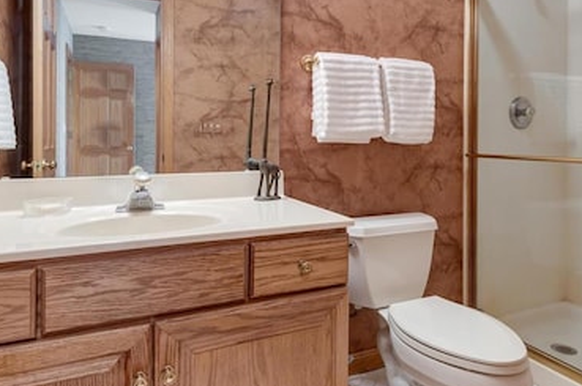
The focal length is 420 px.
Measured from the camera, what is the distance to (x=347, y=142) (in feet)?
5.66

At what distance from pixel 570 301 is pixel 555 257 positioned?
0.22m

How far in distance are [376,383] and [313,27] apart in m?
1.53

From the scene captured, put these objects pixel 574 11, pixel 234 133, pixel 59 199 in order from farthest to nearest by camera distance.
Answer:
1. pixel 574 11
2. pixel 234 133
3. pixel 59 199

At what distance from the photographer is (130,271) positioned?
991 millimetres

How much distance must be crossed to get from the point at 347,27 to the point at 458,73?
2.14 feet

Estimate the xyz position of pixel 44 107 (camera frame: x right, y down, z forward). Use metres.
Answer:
(-0.78, -0.28, 1.34)

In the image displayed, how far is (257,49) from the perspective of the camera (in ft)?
5.15

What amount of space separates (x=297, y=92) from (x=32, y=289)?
3.70 feet

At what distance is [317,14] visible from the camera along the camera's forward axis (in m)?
1.67

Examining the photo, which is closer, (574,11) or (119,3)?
(119,3)

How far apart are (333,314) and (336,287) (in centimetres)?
7

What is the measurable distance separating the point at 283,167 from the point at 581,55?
1557 mm

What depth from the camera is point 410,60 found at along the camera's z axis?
1.84m

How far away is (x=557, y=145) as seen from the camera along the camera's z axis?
6.49ft

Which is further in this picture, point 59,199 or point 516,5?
point 516,5

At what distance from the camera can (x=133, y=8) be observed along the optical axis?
1.38 meters

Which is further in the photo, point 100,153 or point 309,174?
point 309,174

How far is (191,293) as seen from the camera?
1.06 metres

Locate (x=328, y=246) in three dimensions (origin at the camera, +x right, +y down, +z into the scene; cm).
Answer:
(11, 14, 122)

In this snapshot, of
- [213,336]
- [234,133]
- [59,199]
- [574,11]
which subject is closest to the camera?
[213,336]

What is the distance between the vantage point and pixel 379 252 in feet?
5.46

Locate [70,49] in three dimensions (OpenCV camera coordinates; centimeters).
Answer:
(-71, -47, 132)
